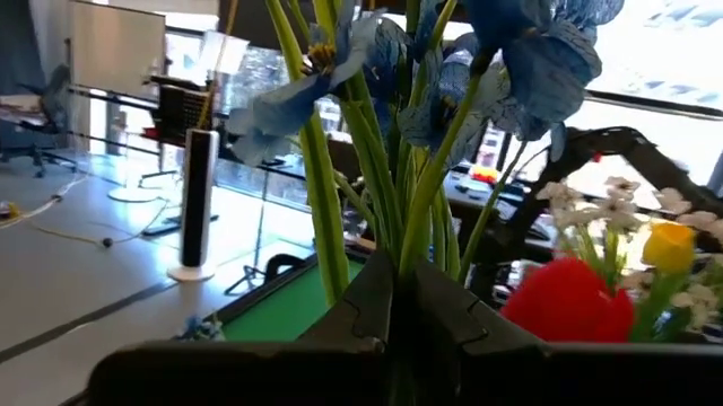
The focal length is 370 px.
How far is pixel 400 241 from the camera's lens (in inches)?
4.24

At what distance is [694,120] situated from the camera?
8.057 feet

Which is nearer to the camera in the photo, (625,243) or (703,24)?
(625,243)

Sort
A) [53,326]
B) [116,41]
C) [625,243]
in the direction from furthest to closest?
[116,41], [53,326], [625,243]

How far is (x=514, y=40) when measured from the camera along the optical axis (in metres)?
0.100

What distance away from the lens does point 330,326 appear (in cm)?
6.4

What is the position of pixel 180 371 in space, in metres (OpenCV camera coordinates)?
(-0.019, 0.017, 0.037)

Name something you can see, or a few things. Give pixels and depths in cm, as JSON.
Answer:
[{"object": "blossoms", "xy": [531, 56], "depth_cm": 10.1}]

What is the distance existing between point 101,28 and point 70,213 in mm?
1940

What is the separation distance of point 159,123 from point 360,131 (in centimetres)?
294.2

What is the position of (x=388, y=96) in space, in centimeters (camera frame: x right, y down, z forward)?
(0.7, -3.4, 11.2)

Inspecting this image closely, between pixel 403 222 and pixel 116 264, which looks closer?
pixel 403 222

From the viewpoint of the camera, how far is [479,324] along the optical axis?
6.4 cm

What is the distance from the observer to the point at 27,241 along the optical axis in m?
2.660

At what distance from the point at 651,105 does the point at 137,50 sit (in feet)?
14.820

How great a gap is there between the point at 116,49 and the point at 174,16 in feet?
2.361

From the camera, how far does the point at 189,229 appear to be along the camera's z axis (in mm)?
2617

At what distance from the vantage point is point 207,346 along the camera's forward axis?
0.037m
